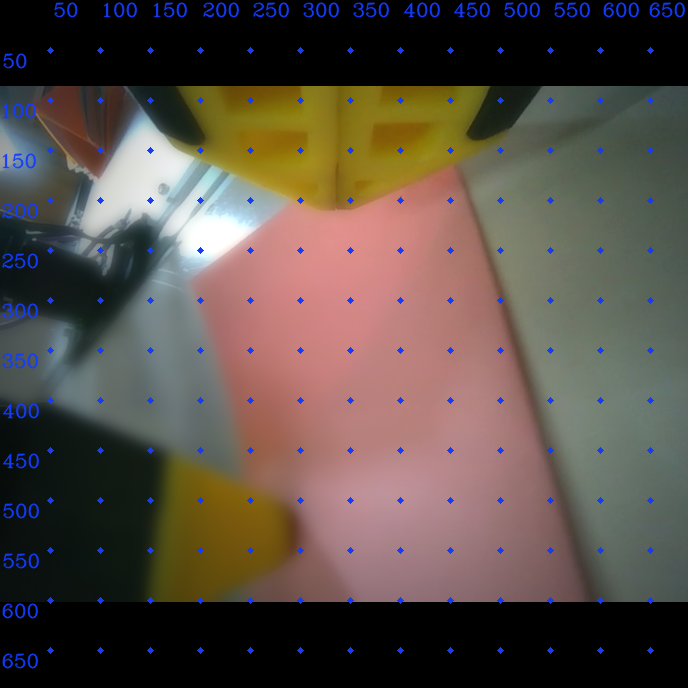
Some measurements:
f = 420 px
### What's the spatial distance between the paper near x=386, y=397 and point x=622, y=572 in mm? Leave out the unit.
57

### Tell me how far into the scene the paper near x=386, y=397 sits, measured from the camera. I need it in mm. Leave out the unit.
104

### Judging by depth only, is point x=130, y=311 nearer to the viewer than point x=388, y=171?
no

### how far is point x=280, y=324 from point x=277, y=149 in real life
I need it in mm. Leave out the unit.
83

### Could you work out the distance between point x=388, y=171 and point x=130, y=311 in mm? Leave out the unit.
296

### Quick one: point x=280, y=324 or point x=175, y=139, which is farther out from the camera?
point x=280, y=324

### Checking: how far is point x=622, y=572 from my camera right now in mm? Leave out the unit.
61

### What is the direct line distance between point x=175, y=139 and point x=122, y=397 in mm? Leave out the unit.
249

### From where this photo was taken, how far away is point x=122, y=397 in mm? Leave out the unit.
273

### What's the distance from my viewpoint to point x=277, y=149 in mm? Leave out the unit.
73

